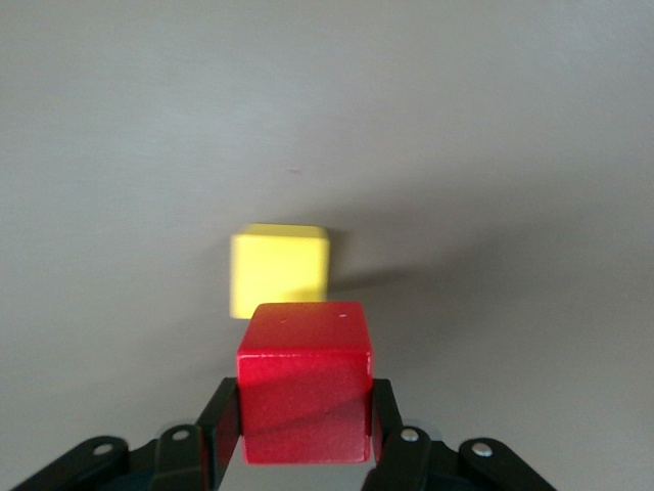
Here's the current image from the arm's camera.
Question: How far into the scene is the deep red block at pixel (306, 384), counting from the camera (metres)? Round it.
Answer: 0.15 metres

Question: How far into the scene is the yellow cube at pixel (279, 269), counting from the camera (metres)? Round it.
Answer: 0.23 metres

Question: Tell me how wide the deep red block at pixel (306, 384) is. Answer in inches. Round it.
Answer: 2 inches

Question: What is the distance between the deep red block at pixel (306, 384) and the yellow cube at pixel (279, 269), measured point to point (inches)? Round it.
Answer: 4 inches

